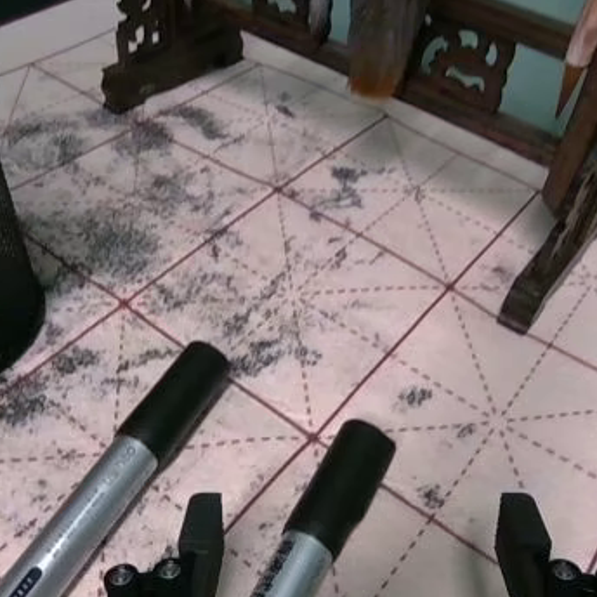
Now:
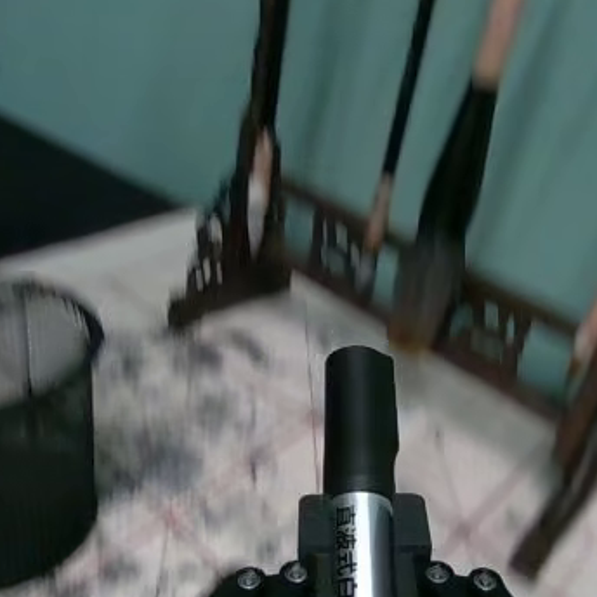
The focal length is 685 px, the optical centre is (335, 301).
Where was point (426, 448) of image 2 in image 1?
[404, 208]
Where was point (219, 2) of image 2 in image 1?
out of view
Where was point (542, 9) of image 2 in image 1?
out of view
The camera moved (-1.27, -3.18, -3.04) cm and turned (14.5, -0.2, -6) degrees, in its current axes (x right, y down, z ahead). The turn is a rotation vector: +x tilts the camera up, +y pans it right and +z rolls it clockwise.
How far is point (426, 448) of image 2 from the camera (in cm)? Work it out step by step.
Match in image 1: (404, 208)
Lens distortion: small
With the camera's turn undone = (404, 208) rotated by (-14.5, 0.2, 6) degrees = (407, 390)
Parallax in y = 390 - 448 = -58 px
Pixels from centre = 390 - 301 = 89 px
Depth = (focal length · move down - pixels from centre · move ahead) / parallax = (685 · (-3.18) - 89 · (-3.04)) / (-58) = (-2178.3 - (-270.56)) / (-58) = -1907.74 / (-58) = 32.9 cm
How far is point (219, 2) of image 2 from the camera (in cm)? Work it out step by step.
Match in image 1: out of view, so can't triangulate
Estimated depth ≈ 51.7 cm
